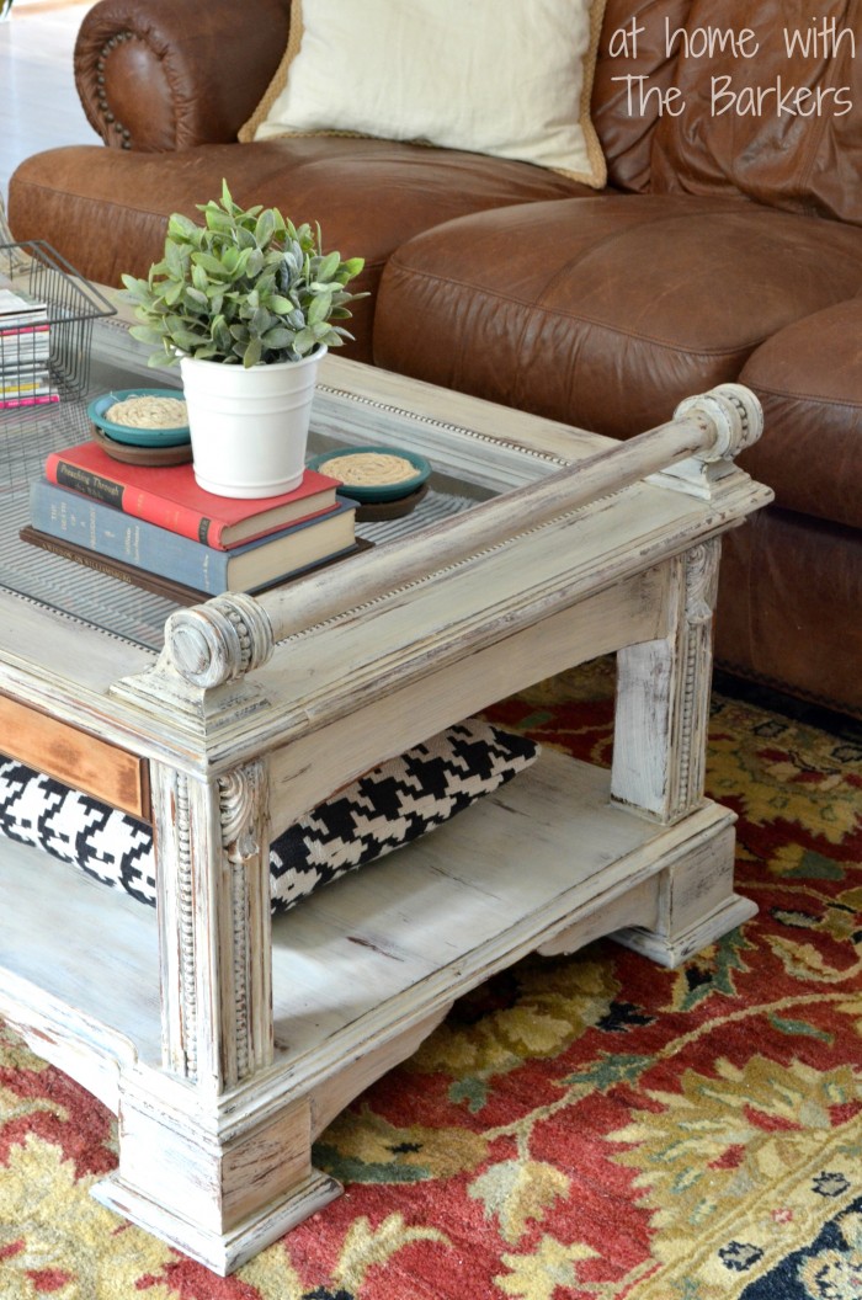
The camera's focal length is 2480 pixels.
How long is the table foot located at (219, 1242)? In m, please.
0.17 m
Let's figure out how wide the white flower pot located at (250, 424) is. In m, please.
0.10 m
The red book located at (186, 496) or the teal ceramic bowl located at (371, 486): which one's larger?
the red book
